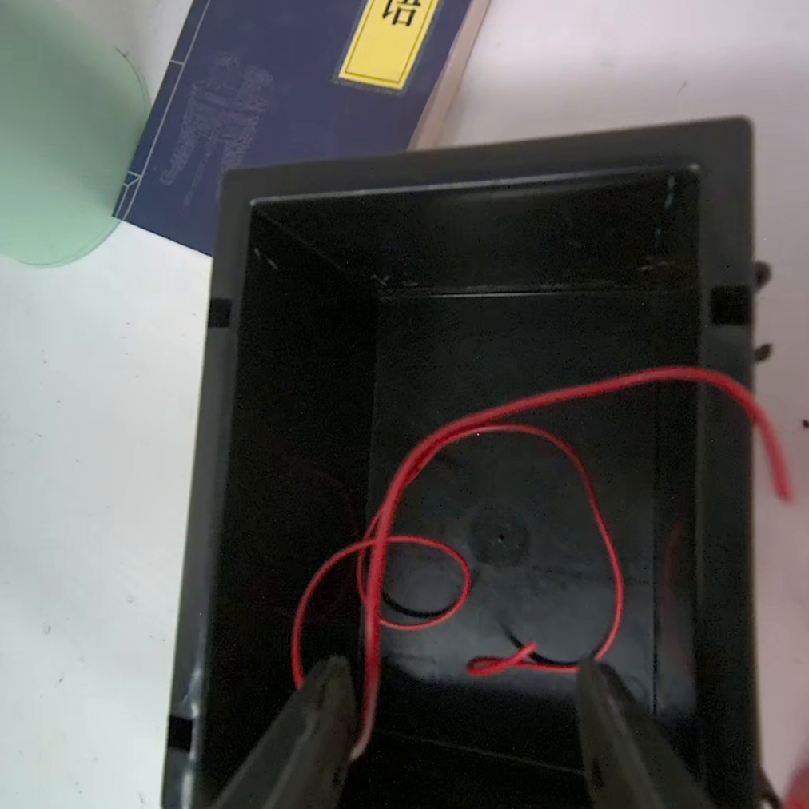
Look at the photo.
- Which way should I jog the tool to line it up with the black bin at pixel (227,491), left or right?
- Left.
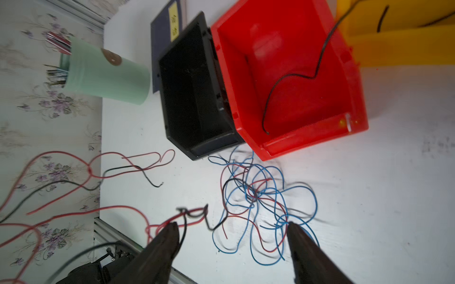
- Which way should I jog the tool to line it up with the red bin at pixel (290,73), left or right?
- Right.
